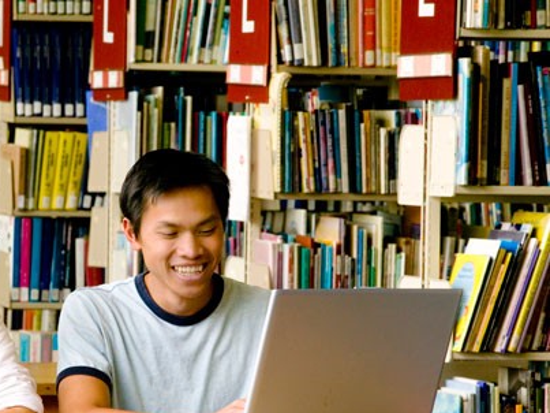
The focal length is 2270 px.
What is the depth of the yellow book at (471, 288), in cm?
597.0
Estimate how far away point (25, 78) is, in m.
10.321
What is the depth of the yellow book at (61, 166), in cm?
1001.4
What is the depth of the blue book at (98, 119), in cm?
914.8
